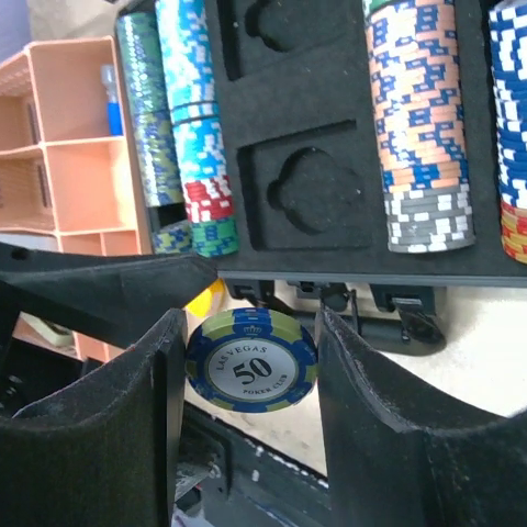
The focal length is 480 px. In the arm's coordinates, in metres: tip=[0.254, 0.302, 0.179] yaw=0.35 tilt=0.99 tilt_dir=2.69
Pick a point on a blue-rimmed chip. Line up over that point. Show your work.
Blue-rimmed chip: at (250, 362)
Where the gripper would land: (252, 319)
Offset right in the picture ≈ 0.009 m
Offset up in the picture ≈ -0.008 m
Picture right, in the arm's axes = (cos(yaw), sin(yaw)) = (cos(0.35), sin(0.35)) = (0.939, 0.343)
Picture up, in the arm's axes = (-sin(yaw), cos(yaw)) = (-0.343, 0.939)
Move = offset right · picture right + offset up · picture up = 0.009 · (0.939, 0.343) + (-0.008) · (-0.343, 0.939) = (0.011, -0.004) m
Target = tip + move = (0.254, 0.302) + (0.011, -0.004) = (0.265, 0.298) m
Length of the move = √(0.011² + (-0.004)²) = 0.012 m
Lined up already (within 0.02 m)? 0.012 < 0.02, so yes
